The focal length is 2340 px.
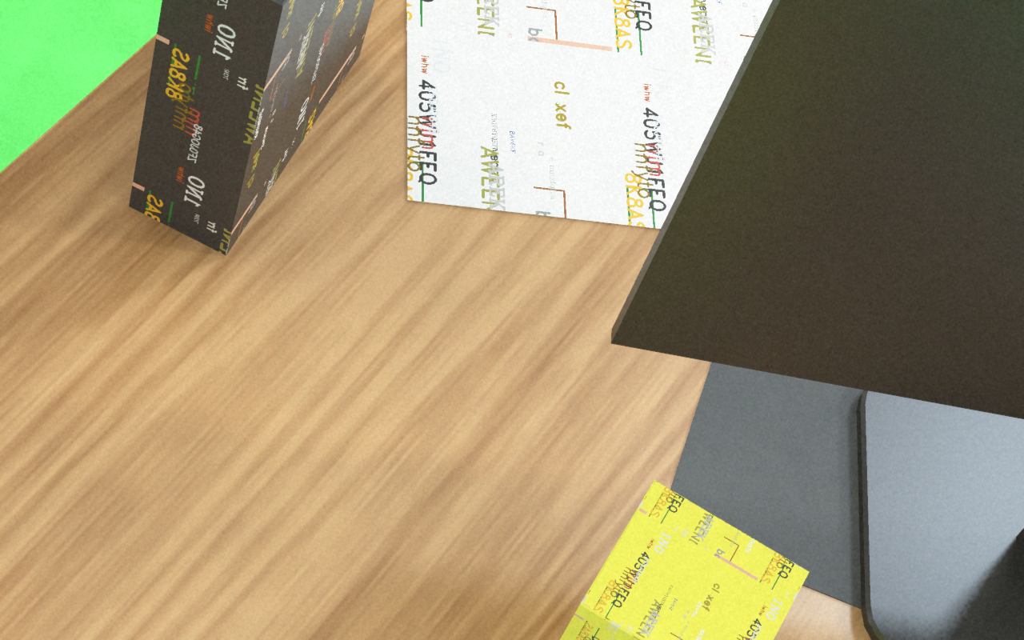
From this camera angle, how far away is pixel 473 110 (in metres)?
1.29

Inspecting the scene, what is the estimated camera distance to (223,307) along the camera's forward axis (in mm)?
1187

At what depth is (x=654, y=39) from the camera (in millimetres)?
1353

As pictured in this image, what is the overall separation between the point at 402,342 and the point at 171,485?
0.15 metres

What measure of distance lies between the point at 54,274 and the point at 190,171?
0.287 feet

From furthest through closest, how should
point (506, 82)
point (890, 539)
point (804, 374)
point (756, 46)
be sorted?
point (506, 82), point (890, 539), point (804, 374), point (756, 46)

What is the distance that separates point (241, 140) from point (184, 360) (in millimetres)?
118

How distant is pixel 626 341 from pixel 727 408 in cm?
15.6

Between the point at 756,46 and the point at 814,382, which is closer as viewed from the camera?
the point at 756,46

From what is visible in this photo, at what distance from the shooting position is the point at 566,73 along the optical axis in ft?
4.34

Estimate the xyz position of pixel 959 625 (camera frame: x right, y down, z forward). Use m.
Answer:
(0.224, 0.153, 1.172)

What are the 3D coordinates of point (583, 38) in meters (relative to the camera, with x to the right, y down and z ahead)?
(0.041, -0.161, 1.341)

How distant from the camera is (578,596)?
114.4 centimetres

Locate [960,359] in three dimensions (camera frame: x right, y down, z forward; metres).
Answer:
(0.207, 0.018, 1.080)

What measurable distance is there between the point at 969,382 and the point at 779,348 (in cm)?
9.3

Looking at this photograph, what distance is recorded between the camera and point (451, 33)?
132.1cm

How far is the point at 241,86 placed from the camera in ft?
3.60

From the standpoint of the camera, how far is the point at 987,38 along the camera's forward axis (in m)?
0.90

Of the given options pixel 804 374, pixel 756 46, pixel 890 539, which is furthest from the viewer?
pixel 890 539

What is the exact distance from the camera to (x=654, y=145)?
1310mm

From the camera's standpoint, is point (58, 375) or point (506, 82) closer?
point (58, 375)
